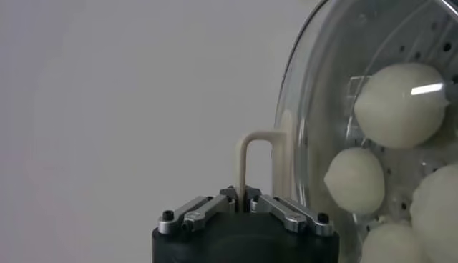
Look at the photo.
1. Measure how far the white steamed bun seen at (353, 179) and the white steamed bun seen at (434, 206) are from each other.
12.0cm
